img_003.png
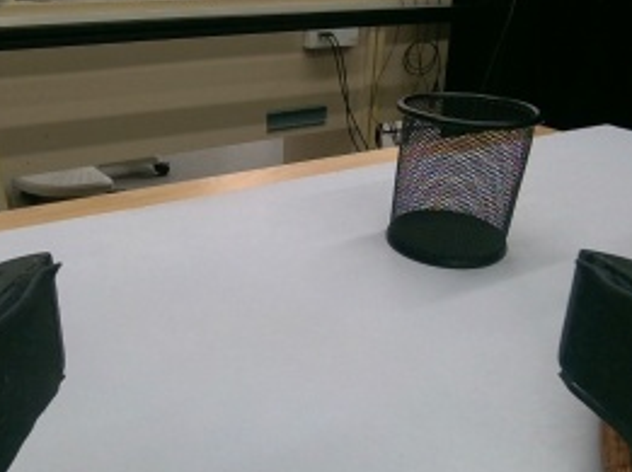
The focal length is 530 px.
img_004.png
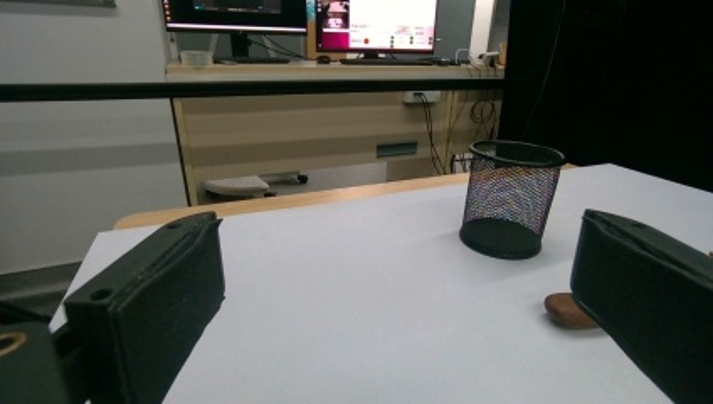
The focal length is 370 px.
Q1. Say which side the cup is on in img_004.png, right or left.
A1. right

